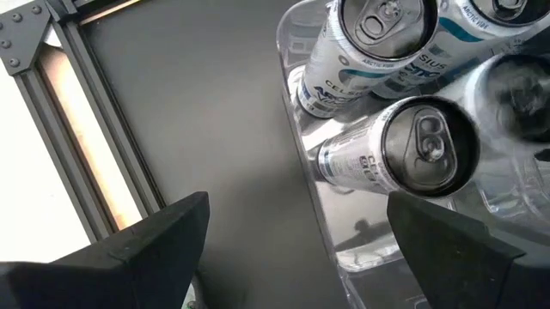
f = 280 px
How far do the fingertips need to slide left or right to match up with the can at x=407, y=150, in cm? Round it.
About 6 cm right.
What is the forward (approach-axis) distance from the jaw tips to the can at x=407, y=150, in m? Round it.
Looks like 0.04 m.
